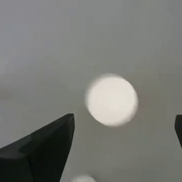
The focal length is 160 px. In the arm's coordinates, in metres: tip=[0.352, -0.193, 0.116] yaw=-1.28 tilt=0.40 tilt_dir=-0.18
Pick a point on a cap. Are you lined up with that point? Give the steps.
Cap: at (112, 99)
Spot straight below the gripper: (113, 113)
Offset right in the picture ≈ -0.001 m
Offset up in the picture ≈ 0.013 m
Picture right, in the arm's axes = (cos(yaw), sin(yaw)) = (cos(-1.28), sin(-1.28)) = (0.287, -0.958)
Picture up, in the arm's axes = (-sin(yaw), cos(yaw)) = (0.958, 0.287)
Move = offset right × picture right + offset up × picture up = -0.001 × (0.287, -0.958) + 0.013 × (0.958, 0.287) = (0.012, 0.005) m
New position = tip + move = (0.352, -0.193) + (0.012, 0.005) = (0.364, -0.188) m
Length of the move = √(0.012² + 0.005²) = 0.013 m
Lined up (within 0.02 m)? 0.013 < 0.02, so yes
